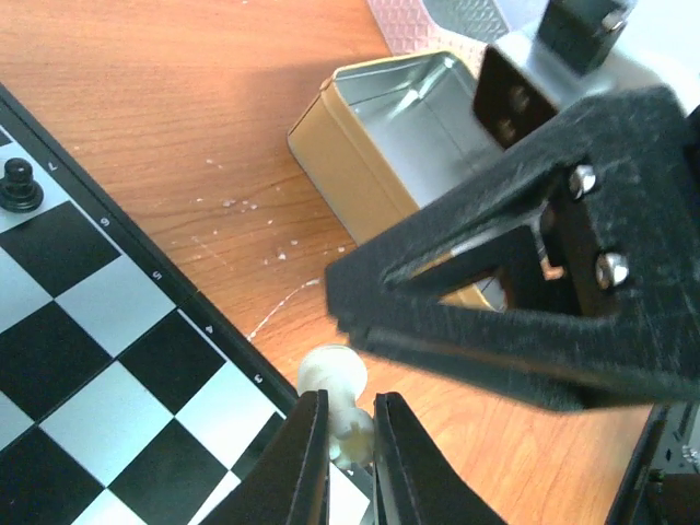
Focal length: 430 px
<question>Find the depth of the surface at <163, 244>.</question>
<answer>8.3 inches</answer>
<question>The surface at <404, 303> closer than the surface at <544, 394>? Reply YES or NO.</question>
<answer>YES</answer>
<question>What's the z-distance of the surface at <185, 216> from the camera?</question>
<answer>8.8 inches</answer>
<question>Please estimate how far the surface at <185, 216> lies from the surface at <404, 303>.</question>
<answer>6.4 inches</answer>
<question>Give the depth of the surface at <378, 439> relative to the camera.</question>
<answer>3.2 inches</answer>
